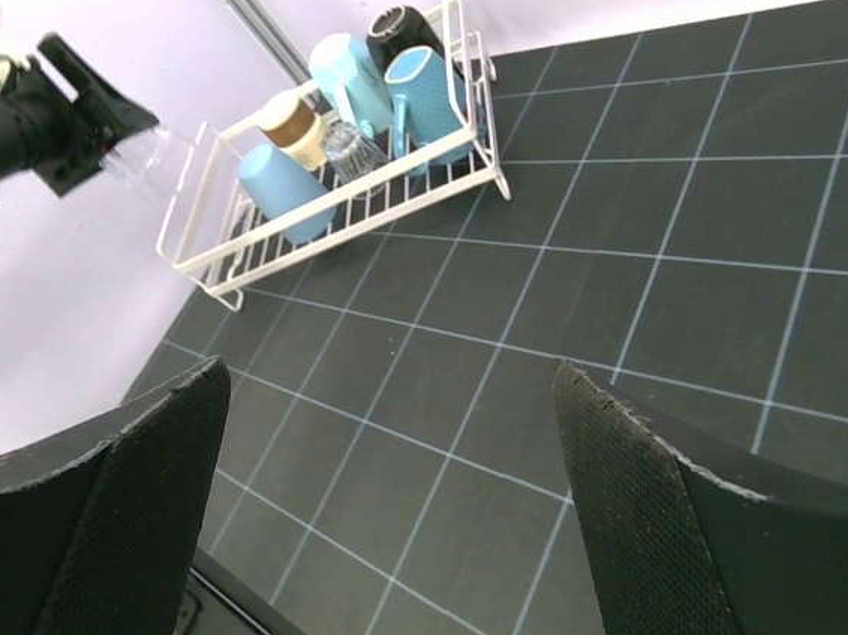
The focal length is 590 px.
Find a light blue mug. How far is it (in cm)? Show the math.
Position in the image: (343, 71)
Edge pixels: (327, 36), (375, 133)
Size in pixels = sqrt((375 - 327)^2 + (133 - 36)^2) = 108 px
Real size: about 12.5 cm
Depth = focal length * real size / size in pixels = 590 * 12.5 / 108 = 68.3 cm
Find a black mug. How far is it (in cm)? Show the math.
Position in the image: (400, 27)
Edge pixels: (369, 46), (431, 27)
Size in pixels = sqrt((431 - 369)^2 + (46 - 27)^2) = 65 px
Real size: about 7.1 cm
Depth = focal length * real size / size in pixels = 590 * 7.1 / 65 = 64.4 cm
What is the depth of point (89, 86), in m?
0.503
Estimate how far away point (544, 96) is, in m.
0.683
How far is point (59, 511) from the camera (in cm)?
7.6
